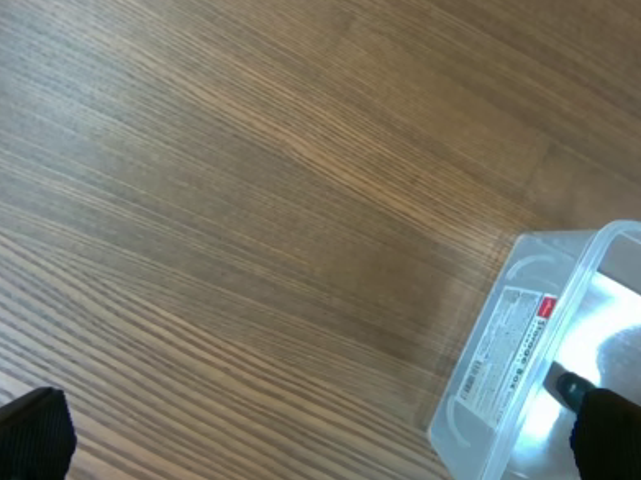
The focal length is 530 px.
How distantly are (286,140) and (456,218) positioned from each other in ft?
0.416

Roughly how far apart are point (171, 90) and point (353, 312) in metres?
0.180

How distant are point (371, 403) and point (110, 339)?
172 mm

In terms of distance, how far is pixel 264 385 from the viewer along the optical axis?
0.344 meters

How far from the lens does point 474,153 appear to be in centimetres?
36.1

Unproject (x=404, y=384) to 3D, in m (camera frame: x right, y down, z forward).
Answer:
(0.057, 0.098, 0.362)

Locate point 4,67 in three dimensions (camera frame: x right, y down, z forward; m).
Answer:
(-0.182, -0.099, 0.304)

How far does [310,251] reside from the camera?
1.129ft

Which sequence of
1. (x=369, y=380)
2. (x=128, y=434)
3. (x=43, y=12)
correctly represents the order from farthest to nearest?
(x=369, y=380) → (x=128, y=434) → (x=43, y=12)

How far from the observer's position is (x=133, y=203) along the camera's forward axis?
0.322 metres

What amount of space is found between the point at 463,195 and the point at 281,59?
0.150 metres

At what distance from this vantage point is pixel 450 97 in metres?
0.355

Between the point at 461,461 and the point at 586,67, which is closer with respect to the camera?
the point at 461,461

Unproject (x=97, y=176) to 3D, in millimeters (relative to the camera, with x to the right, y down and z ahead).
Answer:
(-132, -38, 317)

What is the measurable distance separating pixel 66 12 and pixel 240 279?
0.188m

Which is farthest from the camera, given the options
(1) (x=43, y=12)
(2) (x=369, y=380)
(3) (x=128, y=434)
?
(2) (x=369, y=380)

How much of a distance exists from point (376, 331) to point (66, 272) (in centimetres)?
19.6

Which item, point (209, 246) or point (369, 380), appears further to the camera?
point (369, 380)

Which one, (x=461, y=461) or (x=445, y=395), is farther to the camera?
(x=445, y=395)

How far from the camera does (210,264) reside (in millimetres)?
333

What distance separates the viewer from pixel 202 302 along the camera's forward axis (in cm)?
33.4

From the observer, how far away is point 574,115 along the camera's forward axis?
1.224 ft

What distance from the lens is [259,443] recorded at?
34.7 centimetres
